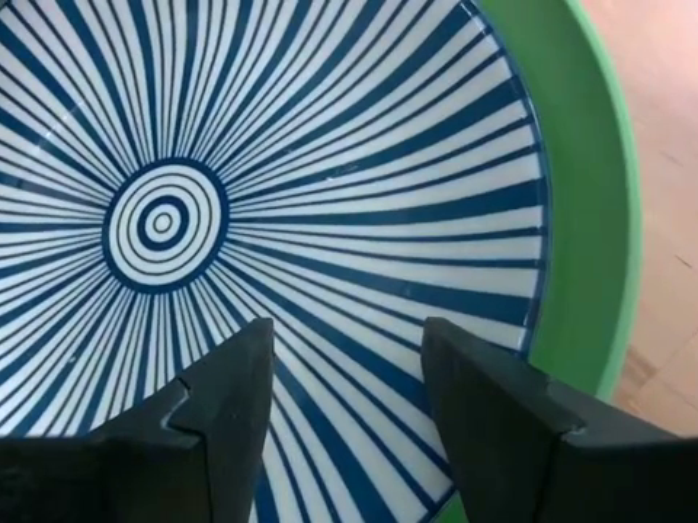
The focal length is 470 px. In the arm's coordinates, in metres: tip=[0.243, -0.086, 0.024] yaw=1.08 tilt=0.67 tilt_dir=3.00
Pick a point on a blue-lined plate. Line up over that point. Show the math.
Blue-lined plate: pixel (165, 218)
Spot straight below the gripper: (375, 344)
Error right in the picture: about -0.069 m
Error up in the picture: about 0.042 m
Picture right, in the arm's axes = (cos(yaw), sin(yaw)) = (cos(1.08), sin(1.08)) = (0.471, 0.882)
Picture up, in the arm's axes = (-sin(yaw), cos(yaw)) = (-0.882, 0.471)
Move = error right * picture right + error up * picture up = -0.069 * (0.471, 0.882) + 0.042 * (-0.882, 0.471) = (-0.070, -0.041) m
Target = tip + move = (0.243, -0.086) + (-0.070, -0.041) = (0.173, -0.127) m
Distance to move = sqrt((-0.070)^2 + (-0.041)^2) = 0.081 m
Lined up before moving (within 0.02 m)? 0.081 >= 0.02, so no
